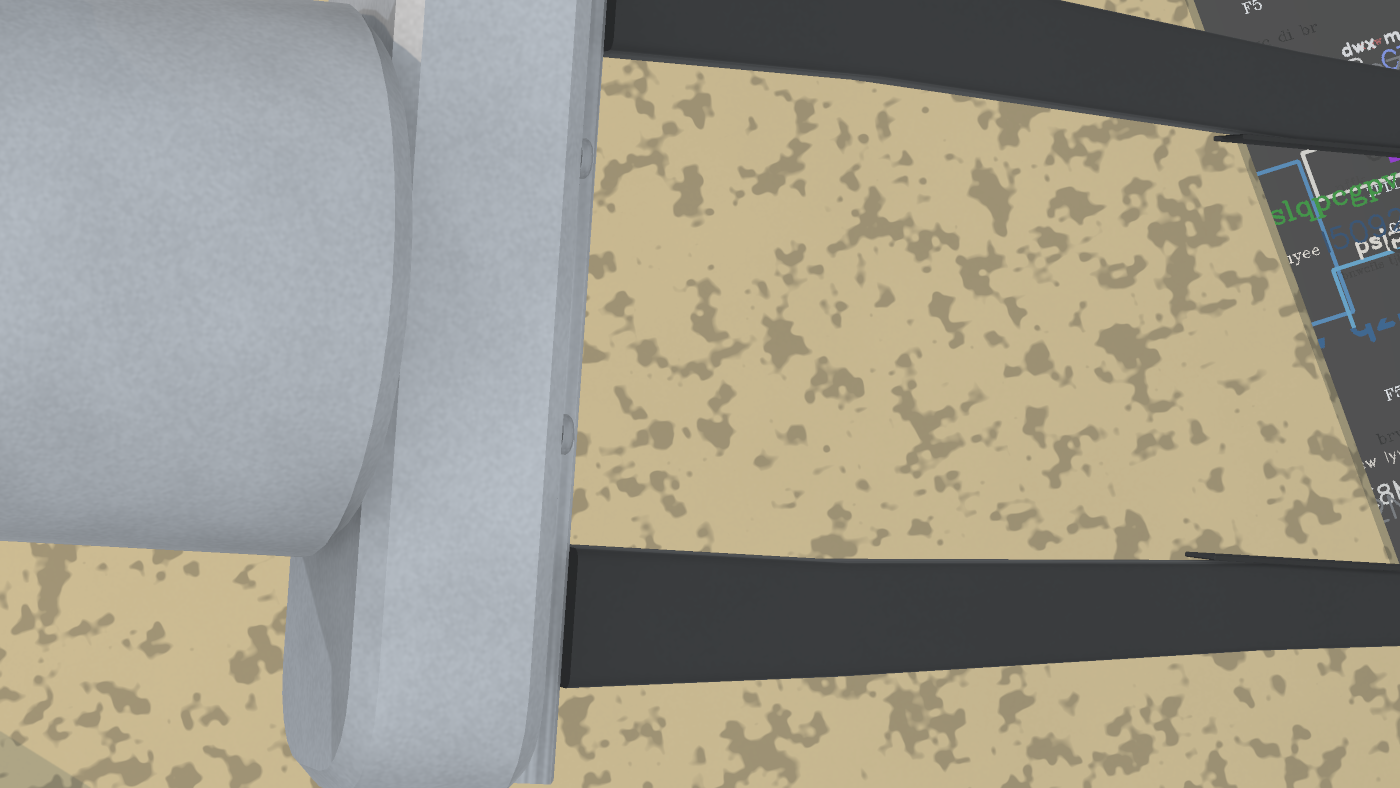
Measured from the camera, the farther of point (x=930, y=4) and point (x=603, y=210) is point (x=603, y=210).
From the viewpoint of this photo, point (x=616, y=598) is 22.8 in away.
Along the camera's viewing axis, point (x=483, y=600) is 22.0 in out.
The camera sees point (x=199, y=565) at a depth of 33.3 in.
Along the camera's viewing axis, point (x=879, y=91) is 34.1 in out.
Point (x=521, y=388) sits 22.1 in from the camera.
A straight line from point (x=521, y=388) to point (x=483, y=600) would be 1.0 in long.
